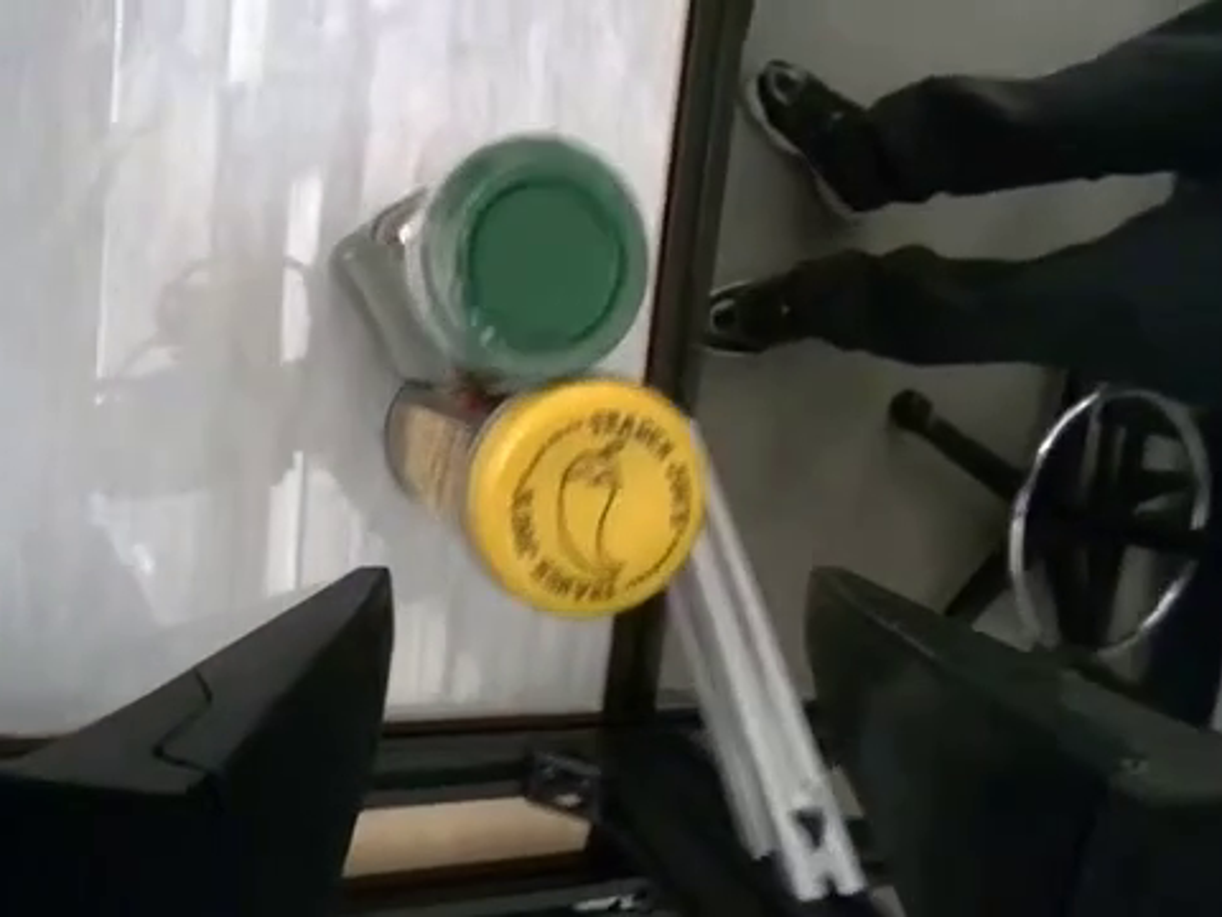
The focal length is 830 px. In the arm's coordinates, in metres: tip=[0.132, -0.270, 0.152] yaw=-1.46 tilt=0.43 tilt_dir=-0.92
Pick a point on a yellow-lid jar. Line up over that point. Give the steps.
Yellow-lid jar: at (584, 497)
Going straight down, the gripper lands at: (472, 522)
Error right in the picture ≈ 0.023 m
Error up in the picture ≈ 0.005 m
Picture right, in the arm's axes = (cos(yaw), sin(yaw)) = (cos(-1.46), sin(-1.46)) = (0.111, -0.994)
Picture up, in the arm's axes = (-sin(yaw), cos(yaw)) = (0.994, 0.111)
Move = error right × picture right + error up × picture up = 0.023 × (0.111, -0.994) + 0.005 × (0.994, 0.111) = (0.008, -0.022) m
New position = tip + move = (0.132, -0.270) + (0.008, -0.022) = (0.140, -0.292) m
Length of the move = √(0.008² + (-0.022)²) = 0.023 m
Lined up to begin with (within 0.02 m)? 0.023 ≥ 0.02, so no
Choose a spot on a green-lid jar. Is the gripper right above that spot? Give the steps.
Green-lid jar: at (528, 253)
Going straight down, the gripper lands at: (472, 522)
Error right in the picture ≈ 0.010 m
Error up in the picture ≈ 0.053 m
Picture right, in the arm's axes = (cos(yaw), sin(yaw)) = (cos(-1.46), sin(-1.46)) = (0.111, -0.994)
Picture up, in the arm's axes = (-sin(yaw), cos(yaw)) = (0.994, 0.111)
Move = error right × picture right + error up × picture up = 0.010 × (0.111, -0.994) + 0.053 × (0.994, 0.111) = (0.054, -0.004) m
New position = tip + move = (0.132, -0.270) + (0.054, -0.004) = (0.186, -0.274) m
Length of the move = √(0.054² + (-0.004)²) = 0.054 m
Lined up (within 0.02 m)? 0.054 ≥ 0.02, so no
